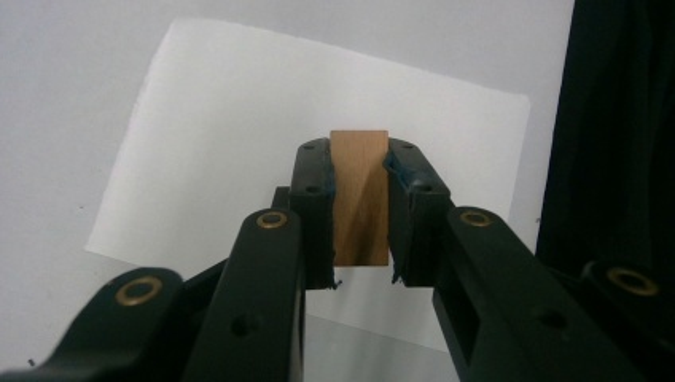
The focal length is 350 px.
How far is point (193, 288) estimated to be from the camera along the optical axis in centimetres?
6.8

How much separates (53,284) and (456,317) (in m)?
0.141

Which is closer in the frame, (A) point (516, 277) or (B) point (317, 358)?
(A) point (516, 277)

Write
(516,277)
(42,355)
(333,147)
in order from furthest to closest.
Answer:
(42,355) > (333,147) > (516,277)

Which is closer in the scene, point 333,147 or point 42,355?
point 333,147

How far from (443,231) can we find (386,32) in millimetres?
97

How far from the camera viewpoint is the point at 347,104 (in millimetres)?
137

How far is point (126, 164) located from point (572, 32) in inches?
7.43

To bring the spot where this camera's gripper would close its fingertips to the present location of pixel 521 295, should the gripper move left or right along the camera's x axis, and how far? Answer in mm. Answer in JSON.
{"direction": "right", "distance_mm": 26}

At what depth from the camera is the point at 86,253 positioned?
128 mm

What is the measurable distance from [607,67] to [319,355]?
16.2 centimetres

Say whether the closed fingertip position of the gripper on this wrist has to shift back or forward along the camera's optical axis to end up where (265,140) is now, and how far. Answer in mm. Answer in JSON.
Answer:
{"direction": "forward", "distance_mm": 27}

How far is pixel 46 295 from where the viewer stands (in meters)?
0.126

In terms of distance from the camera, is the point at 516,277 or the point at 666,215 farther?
the point at 666,215

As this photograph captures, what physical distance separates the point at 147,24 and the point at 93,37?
2.2 centimetres

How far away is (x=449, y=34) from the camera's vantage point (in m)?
0.143

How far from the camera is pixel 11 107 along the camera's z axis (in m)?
0.136

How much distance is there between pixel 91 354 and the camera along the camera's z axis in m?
0.047

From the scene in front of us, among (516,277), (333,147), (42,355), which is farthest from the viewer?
(42,355)

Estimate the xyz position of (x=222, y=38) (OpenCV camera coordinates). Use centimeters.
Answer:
(-4.7, -6.2, 14.1)

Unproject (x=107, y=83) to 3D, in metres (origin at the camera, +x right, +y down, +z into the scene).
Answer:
(-0.093, -0.043, 0.138)

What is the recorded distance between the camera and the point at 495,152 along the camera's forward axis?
135 mm

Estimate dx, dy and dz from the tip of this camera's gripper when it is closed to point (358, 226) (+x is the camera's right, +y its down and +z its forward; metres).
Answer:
(0.002, 0.015, -0.004)

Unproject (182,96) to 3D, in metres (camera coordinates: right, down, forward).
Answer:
(-0.062, -0.038, 0.137)

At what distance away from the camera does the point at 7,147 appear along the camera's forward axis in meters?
0.134

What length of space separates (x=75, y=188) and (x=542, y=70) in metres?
0.191

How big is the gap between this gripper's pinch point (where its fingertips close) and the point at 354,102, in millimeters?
43
